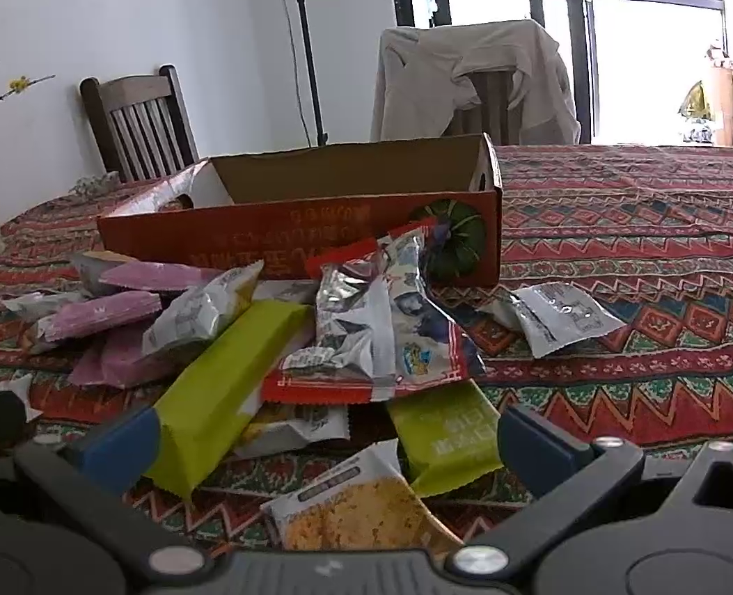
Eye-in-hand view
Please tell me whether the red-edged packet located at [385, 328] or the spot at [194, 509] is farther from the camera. the red-edged packet located at [385, 328]
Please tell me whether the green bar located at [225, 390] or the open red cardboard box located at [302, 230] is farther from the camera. the open red cardboard box
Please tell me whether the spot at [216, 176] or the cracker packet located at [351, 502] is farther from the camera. the spot at [216, 176]
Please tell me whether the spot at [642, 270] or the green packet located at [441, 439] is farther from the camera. the spot at [642, 270]
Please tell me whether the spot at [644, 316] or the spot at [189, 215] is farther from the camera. the spot at [189, 215]
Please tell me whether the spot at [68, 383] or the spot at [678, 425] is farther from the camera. the spot at [68, 383]
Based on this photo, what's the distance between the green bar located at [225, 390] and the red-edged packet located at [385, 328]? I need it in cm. 7.8cm
